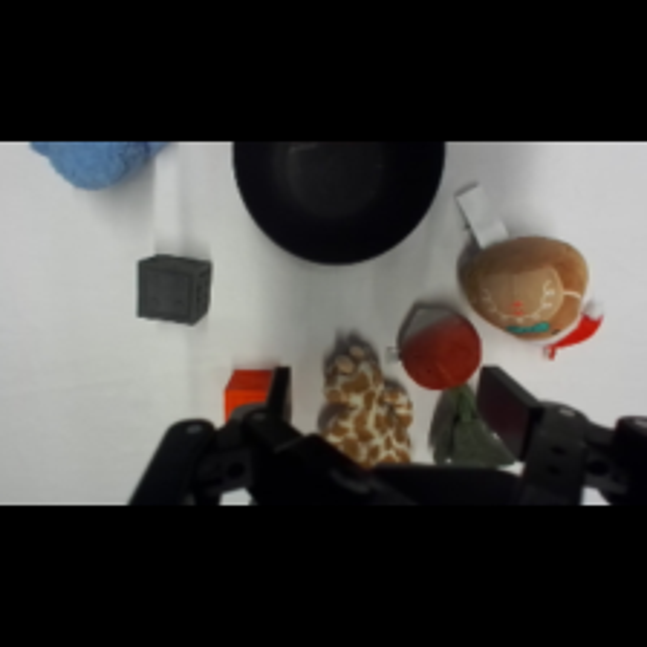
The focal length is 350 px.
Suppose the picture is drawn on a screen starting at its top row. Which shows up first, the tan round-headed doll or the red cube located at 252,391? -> the tan round-headed doll
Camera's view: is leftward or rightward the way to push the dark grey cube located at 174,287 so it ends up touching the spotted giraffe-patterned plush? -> rightward
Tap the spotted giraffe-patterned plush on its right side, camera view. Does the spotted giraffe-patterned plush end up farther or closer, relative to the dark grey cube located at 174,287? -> closer
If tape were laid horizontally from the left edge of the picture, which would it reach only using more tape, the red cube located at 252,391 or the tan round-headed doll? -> the tan round-headed doll
